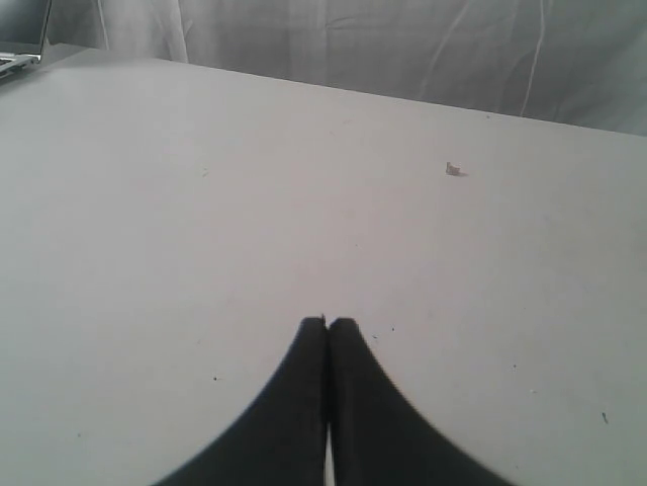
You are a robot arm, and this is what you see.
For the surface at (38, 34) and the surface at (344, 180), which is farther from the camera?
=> the surface at (38, 34)
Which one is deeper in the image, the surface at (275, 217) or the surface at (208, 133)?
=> the surface at (208, 133)
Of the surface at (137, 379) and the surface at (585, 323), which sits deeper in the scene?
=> the surface at (585, 323)
